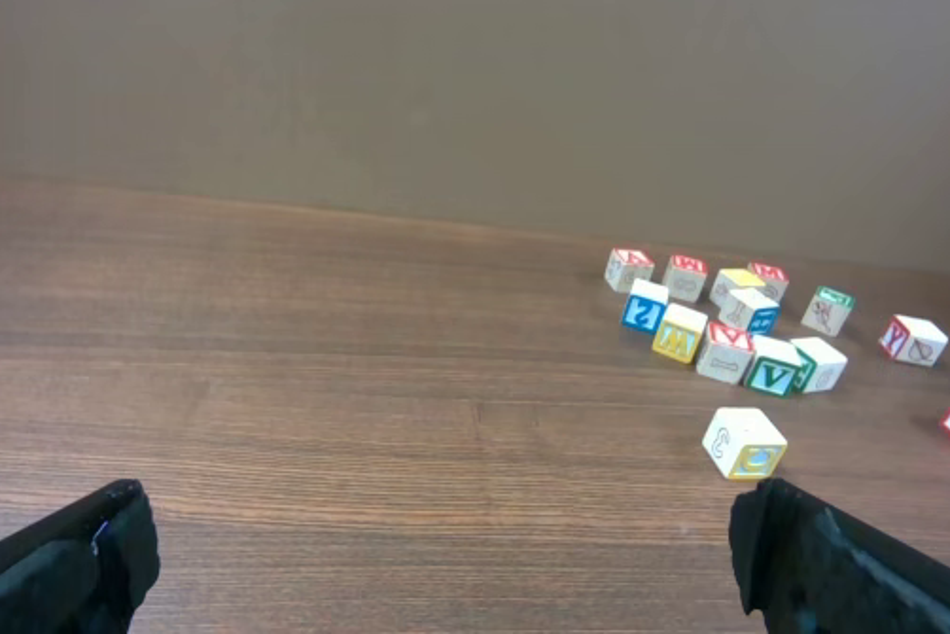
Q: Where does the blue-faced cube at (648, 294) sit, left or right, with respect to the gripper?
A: right
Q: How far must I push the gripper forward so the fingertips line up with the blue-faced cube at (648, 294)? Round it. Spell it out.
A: thirty-seven centimetres
